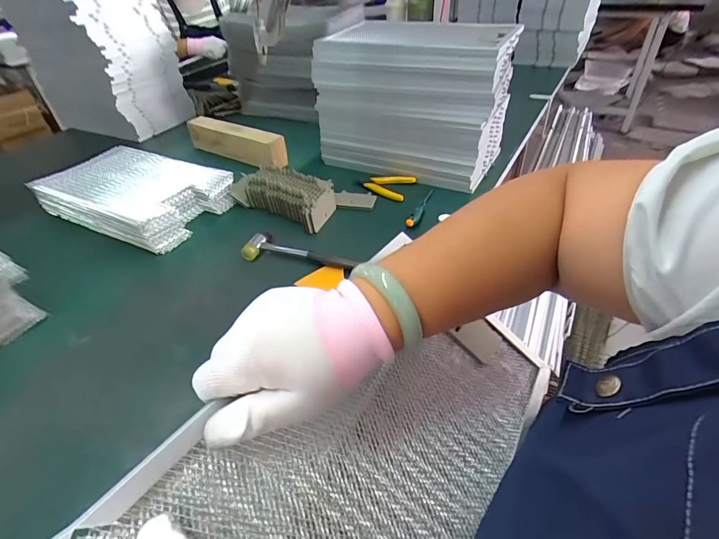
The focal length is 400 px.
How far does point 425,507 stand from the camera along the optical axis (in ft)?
0.92

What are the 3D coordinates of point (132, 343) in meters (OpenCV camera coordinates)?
(-0.298, 0.097, 0.518)

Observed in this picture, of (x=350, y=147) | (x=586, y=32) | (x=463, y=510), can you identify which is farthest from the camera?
(x=586, y=32)

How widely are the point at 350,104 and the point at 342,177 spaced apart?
0.555 feet

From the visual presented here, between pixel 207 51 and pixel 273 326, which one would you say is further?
pixel 207 51

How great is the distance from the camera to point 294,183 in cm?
71.3

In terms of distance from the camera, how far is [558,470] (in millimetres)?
198

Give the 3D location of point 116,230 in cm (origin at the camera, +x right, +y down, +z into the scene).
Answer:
(-41.0, -6.6, 66.7)

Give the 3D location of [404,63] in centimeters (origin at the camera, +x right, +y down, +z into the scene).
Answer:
(7.3, -33.4, 64.2)

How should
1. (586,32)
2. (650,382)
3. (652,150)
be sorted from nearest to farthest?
1. (650,382)
2. (586,32)
3. (652,150)

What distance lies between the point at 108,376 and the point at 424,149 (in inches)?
23.58

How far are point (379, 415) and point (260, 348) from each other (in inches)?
4.43

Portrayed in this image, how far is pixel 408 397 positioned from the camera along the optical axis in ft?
1.05

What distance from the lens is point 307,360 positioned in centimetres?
24.2

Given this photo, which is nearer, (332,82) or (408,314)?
(408,314)

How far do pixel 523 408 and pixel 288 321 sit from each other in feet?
0.79

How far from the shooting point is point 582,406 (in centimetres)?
21.5

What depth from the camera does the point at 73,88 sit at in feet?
3.25

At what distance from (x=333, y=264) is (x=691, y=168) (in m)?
0.43

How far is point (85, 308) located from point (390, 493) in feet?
1.64

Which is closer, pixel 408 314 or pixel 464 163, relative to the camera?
pixel 408 314

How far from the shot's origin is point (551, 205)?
279 millimetres

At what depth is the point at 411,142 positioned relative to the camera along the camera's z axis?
0.72 m
